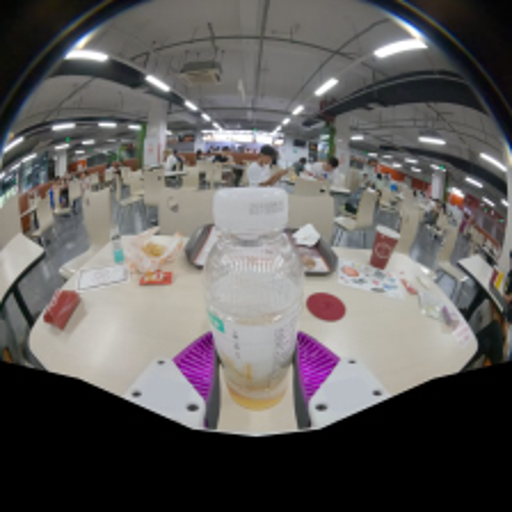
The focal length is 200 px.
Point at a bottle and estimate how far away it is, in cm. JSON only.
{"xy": [252, 275], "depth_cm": 8.4}
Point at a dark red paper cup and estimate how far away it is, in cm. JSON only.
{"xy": [387, 238], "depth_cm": 51.3}
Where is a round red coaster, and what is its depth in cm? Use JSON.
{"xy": [323, 307], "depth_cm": 39.6}
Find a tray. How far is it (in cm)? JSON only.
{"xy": [195, 243], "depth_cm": 55.9}
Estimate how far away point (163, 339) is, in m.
0.288
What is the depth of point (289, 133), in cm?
667.5
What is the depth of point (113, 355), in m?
0.231
